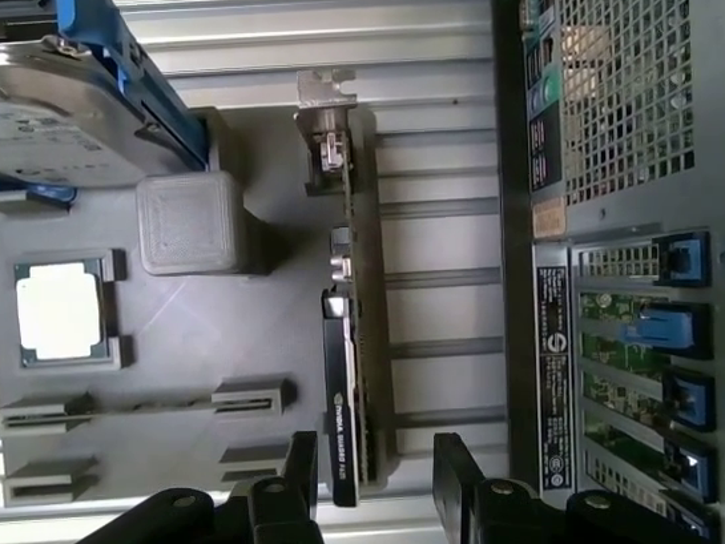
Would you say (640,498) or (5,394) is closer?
(640,498)

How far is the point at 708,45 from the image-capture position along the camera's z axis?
0.147 metres

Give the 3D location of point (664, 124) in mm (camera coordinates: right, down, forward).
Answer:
(94, -46, 168)

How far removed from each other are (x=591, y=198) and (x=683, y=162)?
2.23 inches

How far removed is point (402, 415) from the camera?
0.968 feet

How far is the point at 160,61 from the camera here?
290 mm

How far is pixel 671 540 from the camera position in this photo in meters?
0.094

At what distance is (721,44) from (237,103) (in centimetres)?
22.4

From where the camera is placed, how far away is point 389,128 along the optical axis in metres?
0.296

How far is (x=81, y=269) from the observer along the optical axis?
0.875ft

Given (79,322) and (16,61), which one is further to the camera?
(79,322)

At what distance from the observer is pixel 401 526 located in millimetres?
295

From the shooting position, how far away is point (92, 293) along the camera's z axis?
0.266 meters

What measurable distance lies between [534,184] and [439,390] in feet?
0.401

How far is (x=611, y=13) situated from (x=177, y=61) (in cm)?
21.7

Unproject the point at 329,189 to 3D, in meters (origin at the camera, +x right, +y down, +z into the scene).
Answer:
(-0.018, -0.044, 0.282)

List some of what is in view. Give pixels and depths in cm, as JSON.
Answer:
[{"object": "gpu", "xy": [361, 347], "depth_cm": 22.0}]
